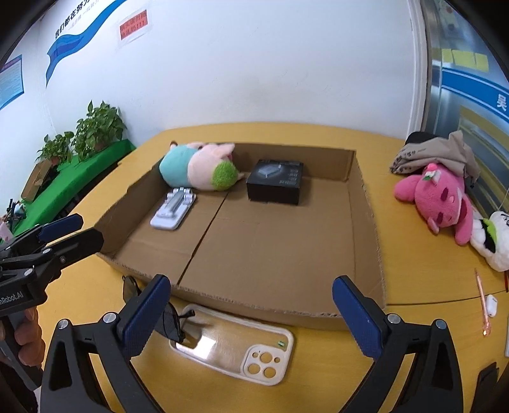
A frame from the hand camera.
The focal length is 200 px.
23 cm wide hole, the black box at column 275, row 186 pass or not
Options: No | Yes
Yes

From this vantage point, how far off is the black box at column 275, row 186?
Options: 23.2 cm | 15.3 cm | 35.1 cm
35.1 cm

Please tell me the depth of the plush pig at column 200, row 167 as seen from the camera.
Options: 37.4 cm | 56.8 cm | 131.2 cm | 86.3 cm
37.4 cm

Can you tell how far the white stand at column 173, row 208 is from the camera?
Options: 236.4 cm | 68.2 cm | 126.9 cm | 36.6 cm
36.6 cm

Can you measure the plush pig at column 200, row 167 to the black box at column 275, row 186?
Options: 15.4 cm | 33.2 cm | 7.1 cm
15.4 cm

